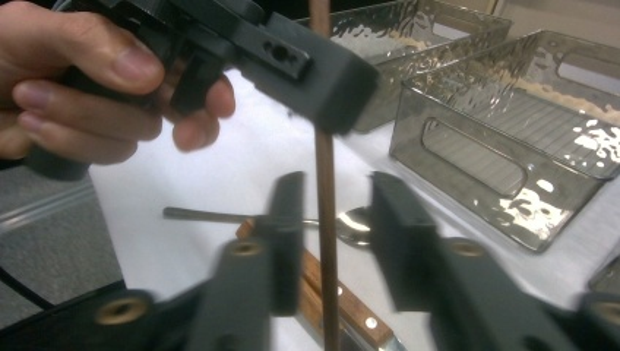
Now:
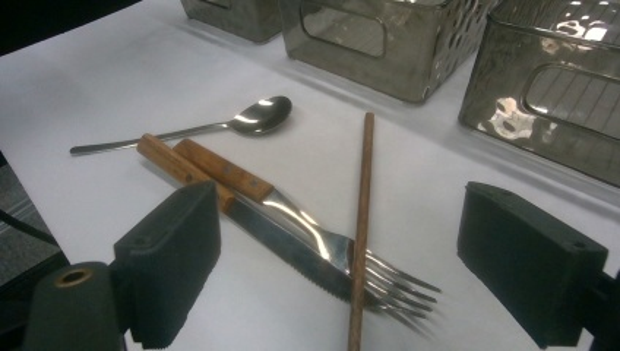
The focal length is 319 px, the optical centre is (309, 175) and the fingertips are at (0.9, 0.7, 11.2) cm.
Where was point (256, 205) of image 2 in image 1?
[370, 349]
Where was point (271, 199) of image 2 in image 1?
[389, 348]
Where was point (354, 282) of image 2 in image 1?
out of view
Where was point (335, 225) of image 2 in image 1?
out of view
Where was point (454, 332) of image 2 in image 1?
out of view
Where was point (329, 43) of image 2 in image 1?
[447, 162]
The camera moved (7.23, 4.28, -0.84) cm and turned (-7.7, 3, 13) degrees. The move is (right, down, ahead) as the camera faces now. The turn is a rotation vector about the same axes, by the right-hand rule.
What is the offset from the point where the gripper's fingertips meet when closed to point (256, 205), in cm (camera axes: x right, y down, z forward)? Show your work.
Match in image 1: (370, 349)
Lens distortion: small
With the camera's turn undone = (370, 349) rotated by (7.7, -3, -13) degrees = (380, 281)
Disparity in x = 380 - 256 = 124 px
Pixels from centre = 380 - 309 = 71 px
Depth = (focal length × move right - pixels from centre × move ahead) / disparity = (319 × 7.23 - 71 × (-0.84)) / 124 = (2306.37 - (-59.64)) / 124 = 2366.01 / 124 = 19.1 cm
Right of the camera = (x - centre x) × depth / focal length = (256 - 309) × 19.1 / 319 = -3.2 cm
Down from the camera = (y - centre y) × depth / focal length = (205 - 175) × 19.1 / 319 = 1.8 cm
Offset = (right, down, depth) - fingertips = (-3.2, 1.8, 19.1) - (0.9, 0.7, 11.2) = (-4.1, 1.1, 7.9) cm
Between the fingers? no
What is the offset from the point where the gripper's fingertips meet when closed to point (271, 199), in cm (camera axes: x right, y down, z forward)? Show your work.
Match in image 1: (389, 348)
Lens distortion: small
With the camera's turn undone = (389, 348) rotated by (7.7, -3, -13) degrees = (397, 276)
Disparity in x = 397 - 271 = 126 px
Pixels from centre = 397 - 309 = 88 px
Depth = (focal length × move right - pixels from centre × move ahead) / disparity = (319 × 7.23 - 88 × (-0.84)) / 126 = (2306.37 - (-73.92)) / 126 = 2380.29 / 126 = 18.9 cm
Right of the camera = (x - centre x) × depth / focal length = (271 - 309) × 18.9 / 319 = -2.3 cm
Down from the camera = (y - centre y) × depth / focal length = (199 - 175) × 18.9 / 319 = 1.4 cm
Offset = (right, down, depth) - fingertips = (-2.3, 1.4, 18.9) - (0.9, 0.7, 11.2) = (-3.2, 0.7, 7.7) cm
Between the fingers? no
